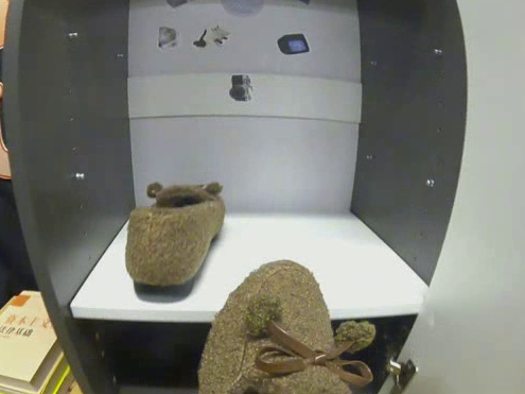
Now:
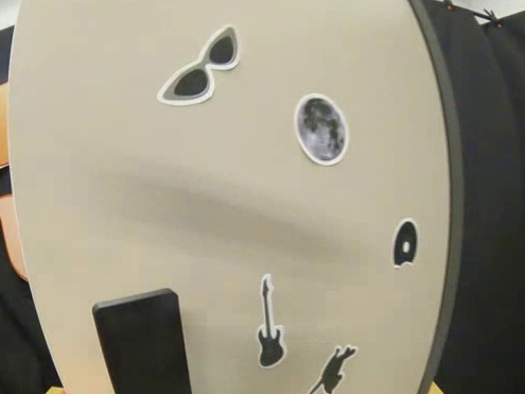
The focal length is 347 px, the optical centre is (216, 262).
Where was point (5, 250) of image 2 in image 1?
out of view
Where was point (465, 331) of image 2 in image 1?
hidden
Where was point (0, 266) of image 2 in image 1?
out of view
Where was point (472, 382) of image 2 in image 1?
hidden
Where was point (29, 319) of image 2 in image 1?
out of view
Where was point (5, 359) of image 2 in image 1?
out of view
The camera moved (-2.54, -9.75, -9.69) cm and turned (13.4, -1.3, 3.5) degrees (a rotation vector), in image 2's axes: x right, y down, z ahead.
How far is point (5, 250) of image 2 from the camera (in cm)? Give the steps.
Same point in image 1: out of view, so can't triangulate
Estimated depth ≈ 80.8 cm
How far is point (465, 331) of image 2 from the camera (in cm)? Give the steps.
Same point in image 1: hidden, so can't triangulate
Estimated depth ≈ 74.9 cm
